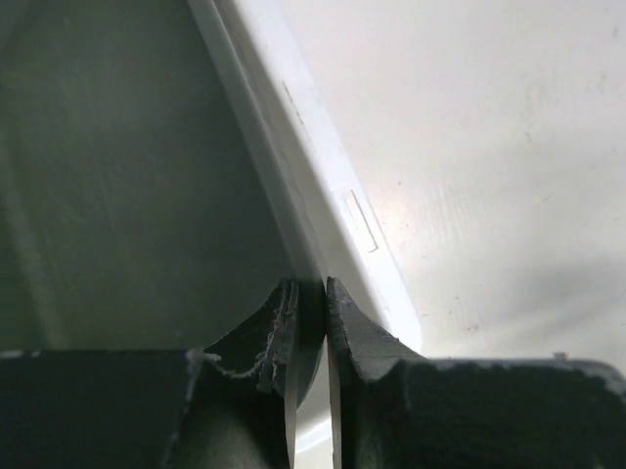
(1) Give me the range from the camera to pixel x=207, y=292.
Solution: roughly 19.9 cm
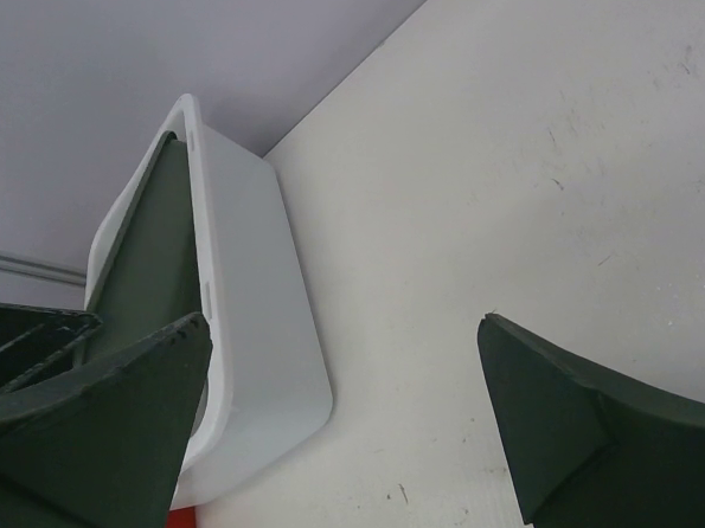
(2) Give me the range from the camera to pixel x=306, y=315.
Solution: roughly 46.2 cm
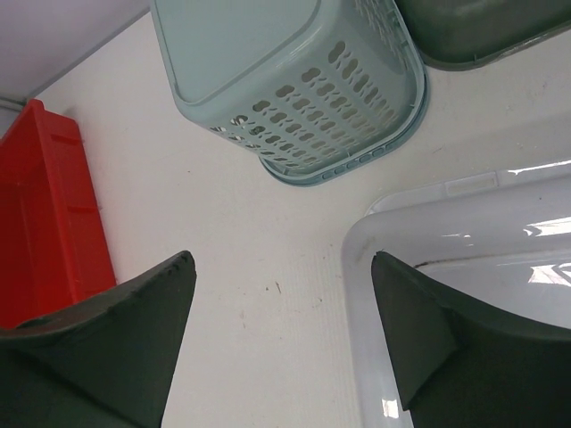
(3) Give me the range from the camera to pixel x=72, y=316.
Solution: roughly 7.7 cm
